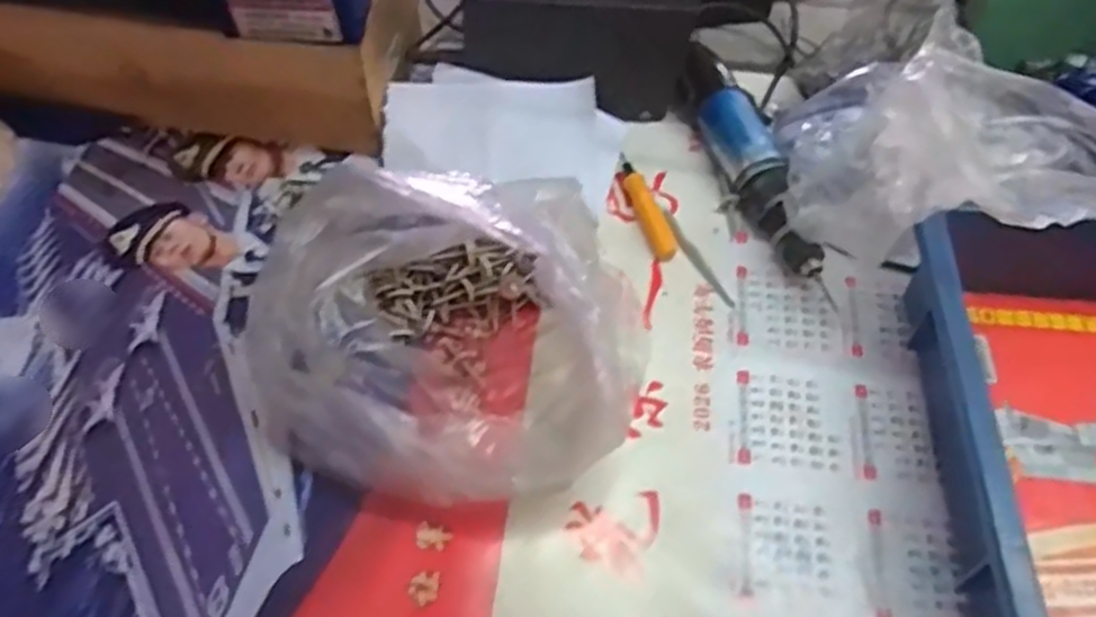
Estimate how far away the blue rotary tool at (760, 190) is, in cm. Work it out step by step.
Edges: (701, 43), (832, 307)
Physical size parallel to the image plane ≈ 20.5 cm
Apparent size = sqrt((832 - 701)^2 + (307 - 43)^2) = 295 px
Focal length ≈ 830 px
Depth = focal length * physical size / apparent size = 830 * 20.5 / 295 = 57.7 cm
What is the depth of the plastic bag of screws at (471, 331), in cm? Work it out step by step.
Edges: (244, 336), (648, 336)
Physical size parallel to the image plane ≈ 22.4 cm
Apparent size = 648 - 244 = 404 px
Depth = focal length * physical size / apparent size = 830 * 22.4 / 404 = 46.0 cm
